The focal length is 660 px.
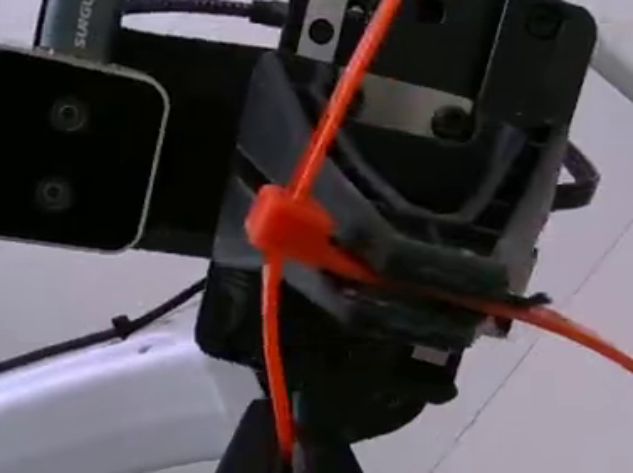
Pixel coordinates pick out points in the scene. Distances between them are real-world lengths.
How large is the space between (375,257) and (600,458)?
2.078 feet

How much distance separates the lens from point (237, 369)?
9.62 inches

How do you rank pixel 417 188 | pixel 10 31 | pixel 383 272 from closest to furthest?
pixel 383 272, pixel 417 188, pixel 10 31

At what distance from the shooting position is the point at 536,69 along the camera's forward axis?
0.14m

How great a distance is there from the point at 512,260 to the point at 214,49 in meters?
0.10

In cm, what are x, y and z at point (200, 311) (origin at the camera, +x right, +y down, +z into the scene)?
(-2.7, 1.7, 15.3)

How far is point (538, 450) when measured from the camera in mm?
703

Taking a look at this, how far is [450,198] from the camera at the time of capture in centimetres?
12.6

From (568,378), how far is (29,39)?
2.411 ft

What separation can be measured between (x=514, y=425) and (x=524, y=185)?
28.28 inches

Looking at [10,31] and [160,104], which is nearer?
[160,104]

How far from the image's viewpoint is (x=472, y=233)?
0.277 ft

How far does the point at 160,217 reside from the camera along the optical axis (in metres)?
0.17

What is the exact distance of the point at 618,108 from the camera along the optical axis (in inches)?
32.77

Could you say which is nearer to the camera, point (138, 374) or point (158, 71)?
point (158, 71)

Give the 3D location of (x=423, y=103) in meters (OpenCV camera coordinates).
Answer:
(0.022, -0.027, 0.134)

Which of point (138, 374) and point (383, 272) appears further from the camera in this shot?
point (138, 374)

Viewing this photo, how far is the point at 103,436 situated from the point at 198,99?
0.533 ft

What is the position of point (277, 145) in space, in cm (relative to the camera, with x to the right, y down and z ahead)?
(-0.7, -1.6, 11.4)

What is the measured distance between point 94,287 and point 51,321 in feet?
0.22

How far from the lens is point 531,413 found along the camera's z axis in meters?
0.75

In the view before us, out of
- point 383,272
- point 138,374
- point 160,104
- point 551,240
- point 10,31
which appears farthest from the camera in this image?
point 551,240

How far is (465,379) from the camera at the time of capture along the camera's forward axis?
842 millimetres
